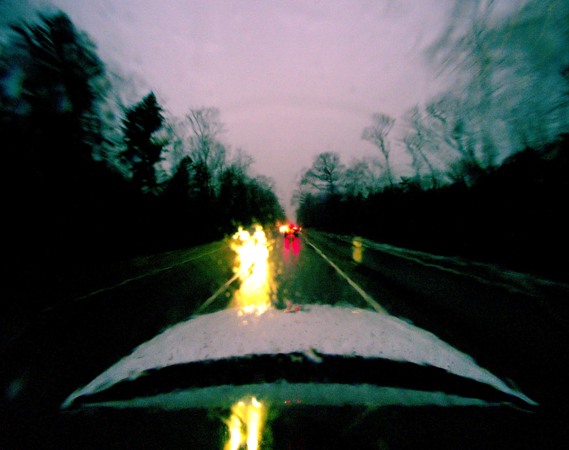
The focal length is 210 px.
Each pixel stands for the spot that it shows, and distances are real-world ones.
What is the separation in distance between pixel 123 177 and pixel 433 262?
1884 centimetres

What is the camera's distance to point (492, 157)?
15720mm

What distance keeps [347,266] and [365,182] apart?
57.3ft

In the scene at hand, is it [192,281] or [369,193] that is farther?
[369,193]

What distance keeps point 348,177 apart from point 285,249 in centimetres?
1184

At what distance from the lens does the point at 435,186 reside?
139ft

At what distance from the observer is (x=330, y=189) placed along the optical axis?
7284 cm

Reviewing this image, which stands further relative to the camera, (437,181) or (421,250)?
(437,181)

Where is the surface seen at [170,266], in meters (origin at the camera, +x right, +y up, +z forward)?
(-4.94, -1.76, 8.88)

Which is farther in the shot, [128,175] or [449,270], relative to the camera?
[128,175]

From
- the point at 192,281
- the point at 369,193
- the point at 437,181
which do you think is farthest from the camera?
the point at 437,181

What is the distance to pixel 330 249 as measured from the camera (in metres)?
12.8

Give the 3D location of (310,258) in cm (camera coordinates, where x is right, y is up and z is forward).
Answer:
(96, -154, 945)

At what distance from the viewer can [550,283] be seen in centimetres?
608

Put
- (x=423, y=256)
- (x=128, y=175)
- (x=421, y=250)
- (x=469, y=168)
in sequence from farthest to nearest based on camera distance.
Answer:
(x=469, y=168) > (x=128, y=175) > (x=421, y=250) > (x=423, y=256)

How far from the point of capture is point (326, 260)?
30.4 ft

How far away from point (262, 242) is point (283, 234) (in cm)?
504

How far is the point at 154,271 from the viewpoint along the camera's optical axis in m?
7.89

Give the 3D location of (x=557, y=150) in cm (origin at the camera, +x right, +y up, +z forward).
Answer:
(906, 242, 718)

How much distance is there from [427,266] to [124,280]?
10.5m

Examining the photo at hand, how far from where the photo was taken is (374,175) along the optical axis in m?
22.7

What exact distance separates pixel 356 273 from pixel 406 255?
5.40 meters

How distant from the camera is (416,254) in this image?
11483 millimetres
